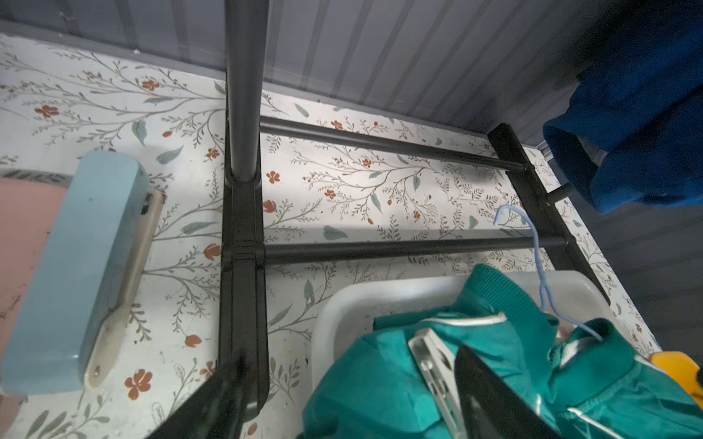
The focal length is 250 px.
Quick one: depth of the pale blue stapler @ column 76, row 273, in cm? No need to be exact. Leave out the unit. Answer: 15
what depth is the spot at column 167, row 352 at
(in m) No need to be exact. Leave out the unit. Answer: 0.20
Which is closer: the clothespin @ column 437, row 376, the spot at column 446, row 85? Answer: clothespin @ column 437, row 376
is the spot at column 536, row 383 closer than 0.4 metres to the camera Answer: yes
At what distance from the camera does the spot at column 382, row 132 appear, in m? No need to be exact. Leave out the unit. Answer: 0.43
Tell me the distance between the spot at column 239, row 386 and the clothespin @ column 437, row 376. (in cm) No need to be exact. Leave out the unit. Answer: 9
